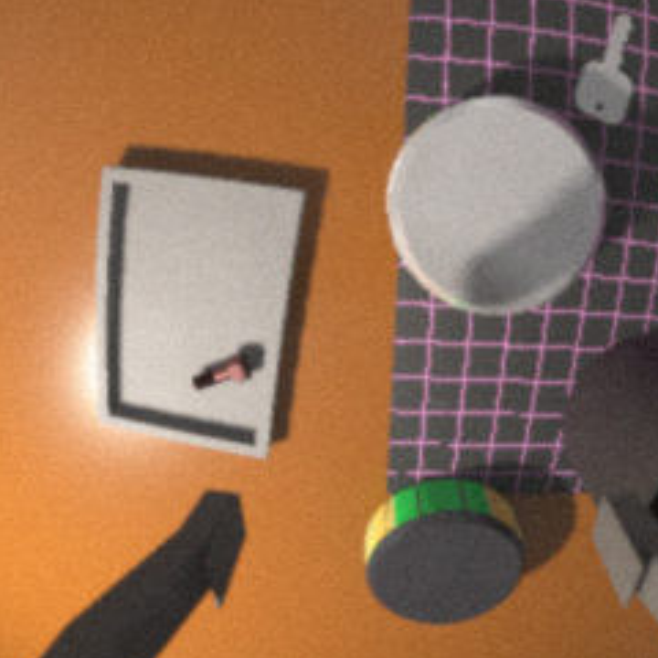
- Depth to the bolt seen at column 223, row 371, please. Use mm.
- Roughly 242 millimetres.
- What's the camera depth reading for the tray seen at column 193, row 302? Use mm.
- Roughly 243 millimetres.
- How far does the spot at pixel column 555, row 143 lie from the point of view of this shot? Use mm.
- Roughly 175 millimetres.
- Looking at this photo, what's the depth of the key seen at column 607, row 80? Use mm.
- Roughly 192 millimetres.
- If you stretched a string from the can seen at column 497, row 204 straight to the tray seen at column 193, row 302, how long would it be? Use mm.
- Roughly 141 millimetres.
